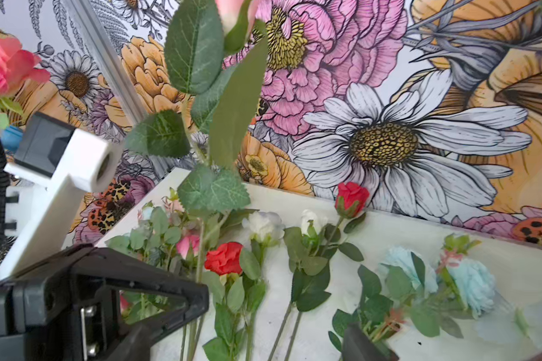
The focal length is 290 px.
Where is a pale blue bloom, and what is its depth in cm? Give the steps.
Location: (471, 276)
Opposite edges: (459, 292), (491, 274)
Apparent size = √((491 - 459)² + (292 - 274)²) = 37 px
True size ≈ 4.3 cm
Depth = focal length × true size / apparent size = 290 × 4.3 / 37 = 33.7 cm
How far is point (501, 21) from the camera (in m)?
0.304
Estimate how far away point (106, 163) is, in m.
0.178
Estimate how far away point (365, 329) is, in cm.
37.2
